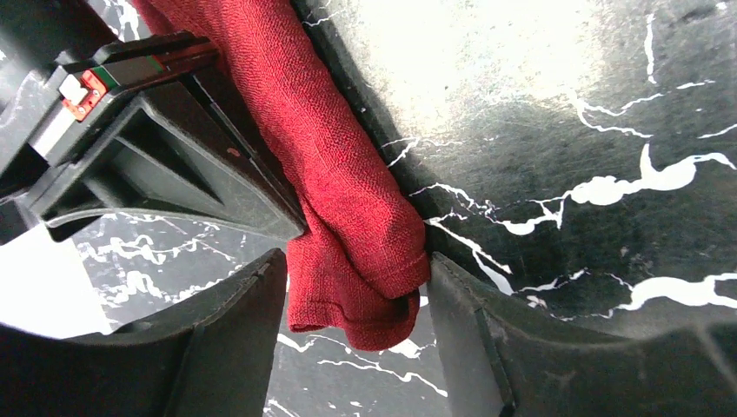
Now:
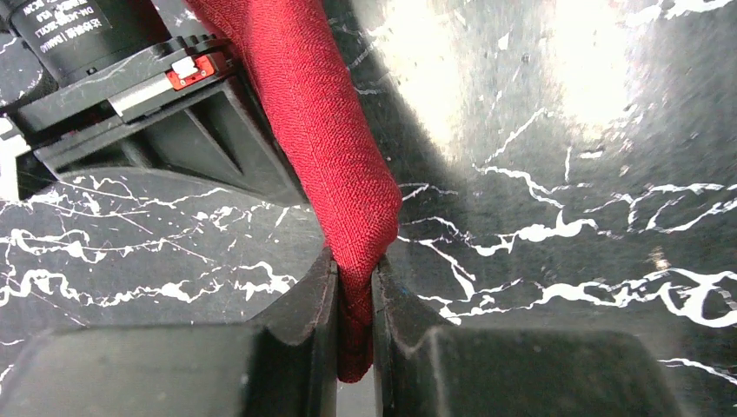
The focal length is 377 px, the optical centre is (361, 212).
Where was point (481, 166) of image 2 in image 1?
[489, 92]
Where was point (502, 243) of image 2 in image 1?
[545, 214]
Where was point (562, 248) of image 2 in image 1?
[659, 212]
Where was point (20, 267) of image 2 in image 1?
[124, 269]
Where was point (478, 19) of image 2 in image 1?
out of view
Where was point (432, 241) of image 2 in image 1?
[440, 220]
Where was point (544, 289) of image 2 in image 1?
[632, 286]
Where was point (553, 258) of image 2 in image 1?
[641, 232]
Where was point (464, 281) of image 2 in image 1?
[495, 275]
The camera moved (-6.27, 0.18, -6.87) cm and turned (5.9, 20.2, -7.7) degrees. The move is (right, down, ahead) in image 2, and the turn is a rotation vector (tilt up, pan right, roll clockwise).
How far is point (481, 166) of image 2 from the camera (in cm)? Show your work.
In image 1: (489, 92)
Lens distortion: small
With the camera's turn undone = (489, 92) rotated by (-5.9, -20.2, 7.7) degrees = (361, 147)
Disparity in x = 361 − 481 = -120 px
Pixels from centre = 361 − 361 = 0 px
Depth = (focal length × move right − pixels from centre × move ahead) ÷ disparity = (377 × (-6.27) − 0 × (-6.87)) ÷ (-120) = (-2363.79 − 0) ÷ (-120) = -2363.79 ÷ (-120) = 19.7 cm
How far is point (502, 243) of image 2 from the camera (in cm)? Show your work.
In image 1: (545, 214)
Lens distortion: small
With the camera's turn undone = (545, 214) rotated by (-5.9, -20.2, 7.7) degrees = (396, 265)
Disparity in x = 396 − 502 = -106 px
Pixels from centre = 396 − 361 = 35 px
Depth = (focal length × move right − pixels from centre × move ahead) ÷ disparity = (377 × (-6.27) − 35 × (-6.87)) ÷ (-106) = (-2363.79 − (-240.45)) ÷ (-106) = -2123.34 ÷ (-106) = 20.0 cm
